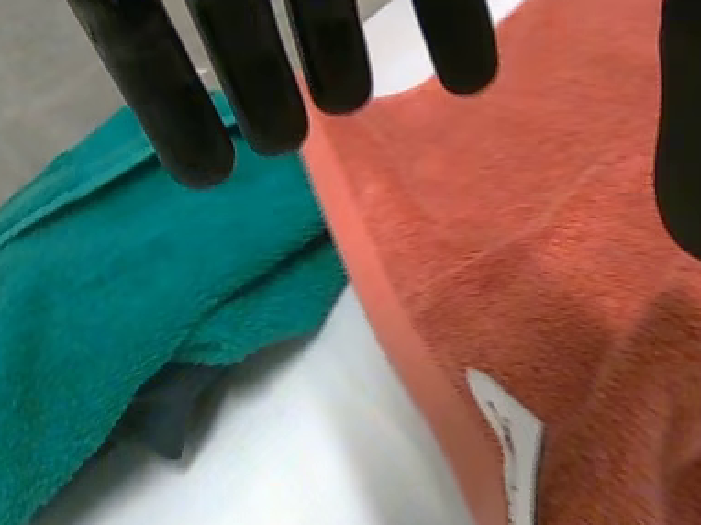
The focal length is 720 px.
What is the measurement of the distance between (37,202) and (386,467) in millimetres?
223

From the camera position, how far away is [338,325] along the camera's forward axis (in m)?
0.32

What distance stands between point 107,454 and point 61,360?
0.07 metres

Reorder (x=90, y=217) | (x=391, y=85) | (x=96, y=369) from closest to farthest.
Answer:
(x=96, y=369) < (x=90, y=217) < (x=391, y=85)

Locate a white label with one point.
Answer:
[512, 463]

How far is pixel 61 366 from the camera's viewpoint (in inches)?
11.73

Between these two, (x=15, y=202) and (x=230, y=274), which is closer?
(x=230, y=274)

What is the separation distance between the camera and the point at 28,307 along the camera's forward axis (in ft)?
1.01

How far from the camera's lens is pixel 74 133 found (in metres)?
0.68

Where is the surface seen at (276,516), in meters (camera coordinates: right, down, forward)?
(-0.025, 0.089, 0.259)

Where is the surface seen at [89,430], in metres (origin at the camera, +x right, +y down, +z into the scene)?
(-0.101, 0.065, 0.295)

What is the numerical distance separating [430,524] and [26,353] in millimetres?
179

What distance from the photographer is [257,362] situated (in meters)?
0.34

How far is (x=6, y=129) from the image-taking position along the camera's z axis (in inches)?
26.02

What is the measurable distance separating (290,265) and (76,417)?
0.10 meters

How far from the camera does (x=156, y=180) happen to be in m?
0.36

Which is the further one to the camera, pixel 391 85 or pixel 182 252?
pixel 391 85

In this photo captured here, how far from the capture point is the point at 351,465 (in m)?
0.26
